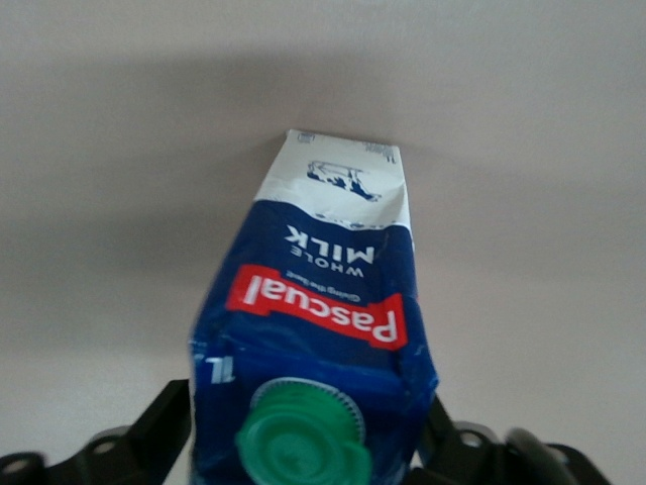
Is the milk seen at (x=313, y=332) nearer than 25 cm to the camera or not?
Yes

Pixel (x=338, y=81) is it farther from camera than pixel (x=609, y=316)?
No

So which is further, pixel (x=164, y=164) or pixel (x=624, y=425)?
pixel (x=624, y=425)

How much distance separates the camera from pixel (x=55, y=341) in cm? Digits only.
36

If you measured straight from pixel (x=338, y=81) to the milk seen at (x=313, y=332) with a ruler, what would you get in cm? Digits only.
18

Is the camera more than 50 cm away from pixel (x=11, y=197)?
No

